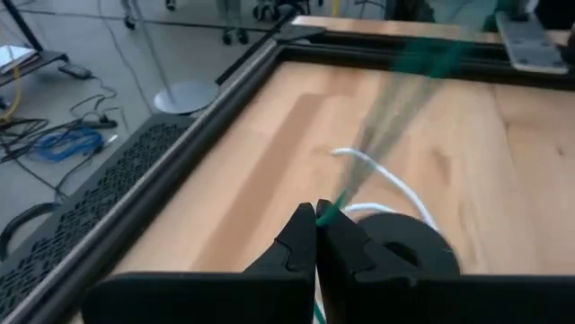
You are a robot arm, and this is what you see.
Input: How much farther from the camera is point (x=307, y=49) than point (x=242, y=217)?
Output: 16.9 cm
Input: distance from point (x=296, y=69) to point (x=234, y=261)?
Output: 27.8 cm
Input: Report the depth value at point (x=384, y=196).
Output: 23.4 cm
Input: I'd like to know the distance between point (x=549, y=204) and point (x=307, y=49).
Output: 31.3 cm
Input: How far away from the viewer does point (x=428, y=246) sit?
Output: 16.5 cm
